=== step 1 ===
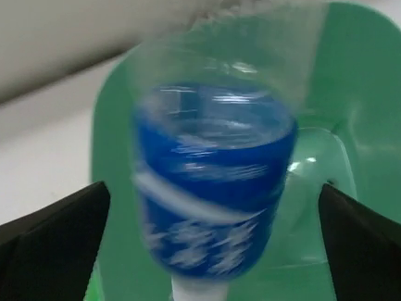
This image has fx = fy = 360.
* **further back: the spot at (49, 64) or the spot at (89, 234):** The spot at (49, 64).
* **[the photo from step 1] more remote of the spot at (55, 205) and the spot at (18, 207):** The spot at (18, 207).
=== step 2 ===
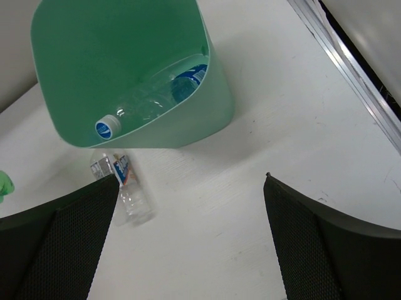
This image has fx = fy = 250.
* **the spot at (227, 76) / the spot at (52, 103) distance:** 32.4 cm.
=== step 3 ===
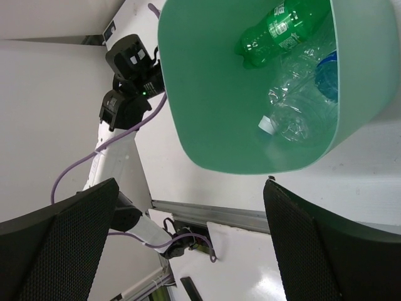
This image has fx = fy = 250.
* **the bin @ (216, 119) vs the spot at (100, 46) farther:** The spot at (100, 46).
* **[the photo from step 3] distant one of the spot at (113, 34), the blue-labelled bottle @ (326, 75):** The spot at (113, 34).
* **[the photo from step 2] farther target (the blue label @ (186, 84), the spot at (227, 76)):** The spot at (227, 76).
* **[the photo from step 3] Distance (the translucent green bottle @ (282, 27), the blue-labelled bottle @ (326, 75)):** 8.8 cm.
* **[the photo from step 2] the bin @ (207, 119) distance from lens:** 35.7 cm.
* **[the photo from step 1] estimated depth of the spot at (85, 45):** 50.8 cm.
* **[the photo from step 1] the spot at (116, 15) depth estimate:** 46.3 cm.
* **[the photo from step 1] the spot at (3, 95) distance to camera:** 57.5 cm.
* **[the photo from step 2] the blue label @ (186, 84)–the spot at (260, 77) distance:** 17.5 cm.
